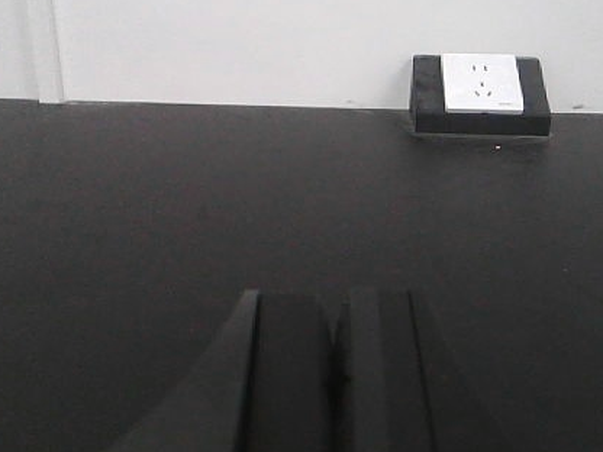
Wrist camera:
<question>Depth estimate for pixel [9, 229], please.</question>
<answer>Pixel [9, 229] has a depth from the camera of 56.2 centimeters.</answer>
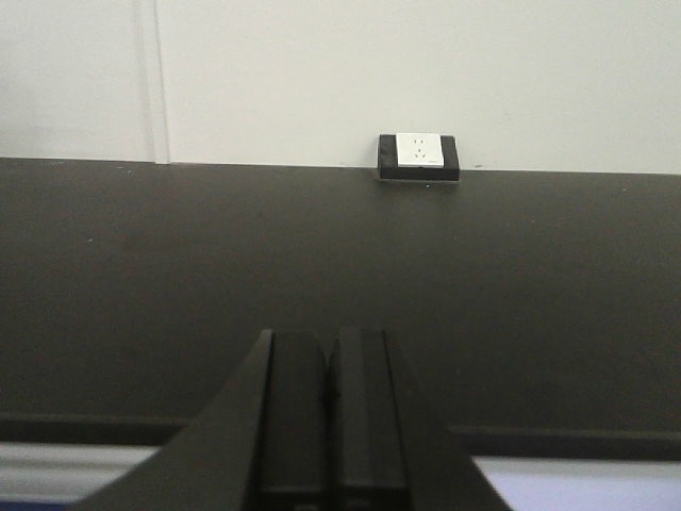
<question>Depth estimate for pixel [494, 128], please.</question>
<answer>Pixel [494, 128] has a depth from the camera of 101.5 centimeters.</answer>
